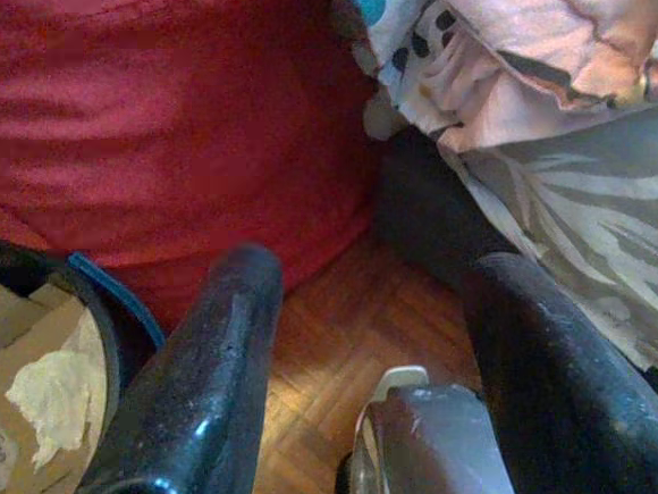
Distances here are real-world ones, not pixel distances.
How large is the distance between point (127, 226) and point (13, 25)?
0.567ft

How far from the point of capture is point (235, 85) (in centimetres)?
33.5

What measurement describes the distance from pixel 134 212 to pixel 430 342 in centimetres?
42.4

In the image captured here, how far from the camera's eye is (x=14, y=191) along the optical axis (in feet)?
0.95

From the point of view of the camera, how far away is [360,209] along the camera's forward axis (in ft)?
2.00

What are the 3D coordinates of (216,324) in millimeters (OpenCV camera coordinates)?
(-17, 12, 68)

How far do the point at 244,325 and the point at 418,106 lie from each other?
0.30 metres

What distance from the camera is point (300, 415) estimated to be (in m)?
0.59

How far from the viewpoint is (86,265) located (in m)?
0.36

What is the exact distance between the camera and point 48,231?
0.33m

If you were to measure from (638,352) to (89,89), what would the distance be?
1.551 feet

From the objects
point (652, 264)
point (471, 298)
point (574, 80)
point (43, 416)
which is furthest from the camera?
point (43, 416)

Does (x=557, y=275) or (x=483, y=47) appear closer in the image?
(x=483, y=47)

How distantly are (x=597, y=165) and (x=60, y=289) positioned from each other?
18.87 inches

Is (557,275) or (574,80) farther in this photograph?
(557,275)

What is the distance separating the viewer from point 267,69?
34.8cm

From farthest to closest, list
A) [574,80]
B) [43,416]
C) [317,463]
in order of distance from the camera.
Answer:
[317,463] > [43,416] > [574,80]

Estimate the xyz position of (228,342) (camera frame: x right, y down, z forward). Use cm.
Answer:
(-1.5, 1.4, 6.6)

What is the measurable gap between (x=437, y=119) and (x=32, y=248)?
320mm

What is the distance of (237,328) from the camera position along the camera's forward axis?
6.8 centimetres

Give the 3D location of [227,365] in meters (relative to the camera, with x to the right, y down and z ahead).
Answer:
(-0.014, 0.016, 0.063)

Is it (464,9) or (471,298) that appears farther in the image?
(464,9)

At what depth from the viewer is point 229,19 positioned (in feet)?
0.96
